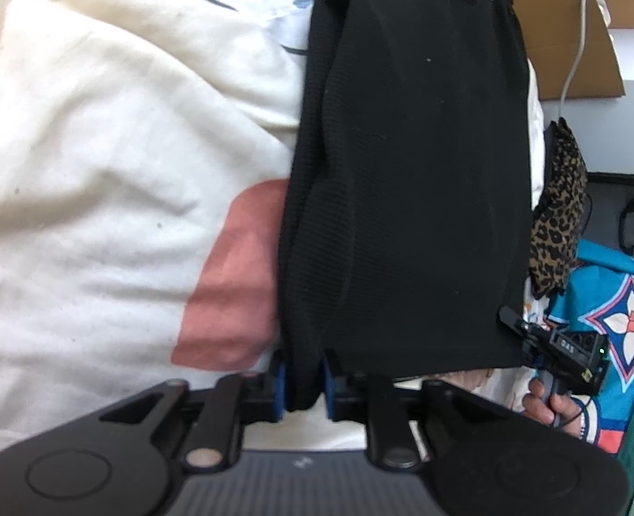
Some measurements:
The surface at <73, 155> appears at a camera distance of nine centimetres.
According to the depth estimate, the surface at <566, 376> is twenty-seven centimetres from the camera.
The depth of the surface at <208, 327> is thirteen centimetres.
